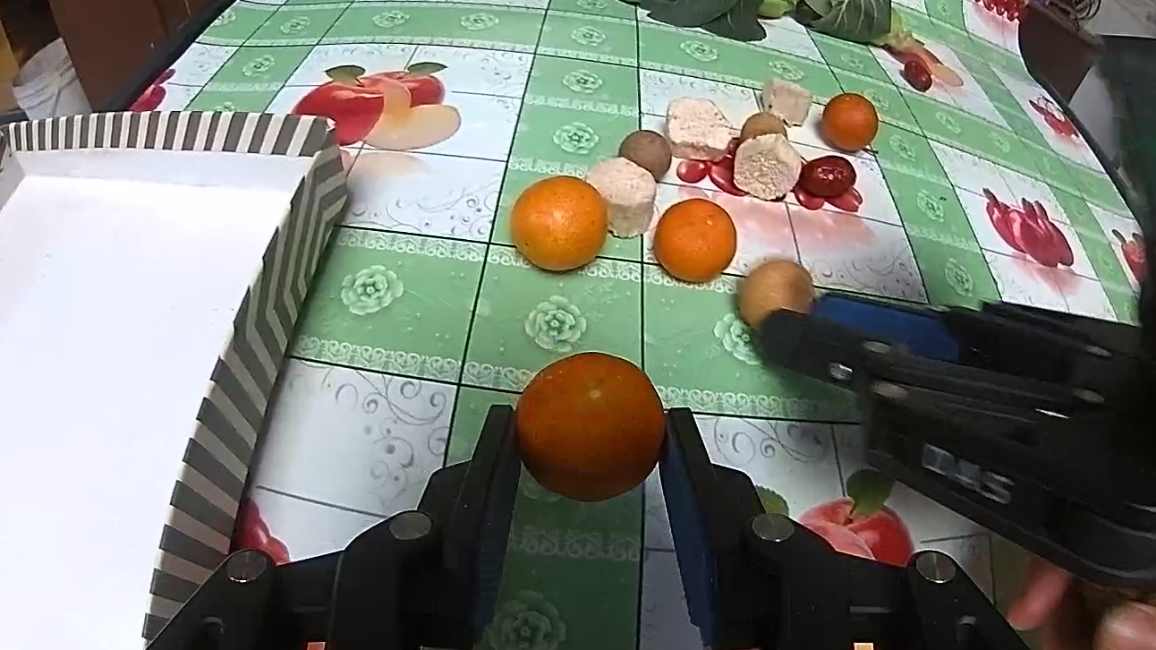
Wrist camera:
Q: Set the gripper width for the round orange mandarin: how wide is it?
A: 1.2 inches
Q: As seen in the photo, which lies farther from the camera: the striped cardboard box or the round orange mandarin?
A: the striped cardboard box
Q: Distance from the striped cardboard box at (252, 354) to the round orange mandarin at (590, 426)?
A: 3.9 inches
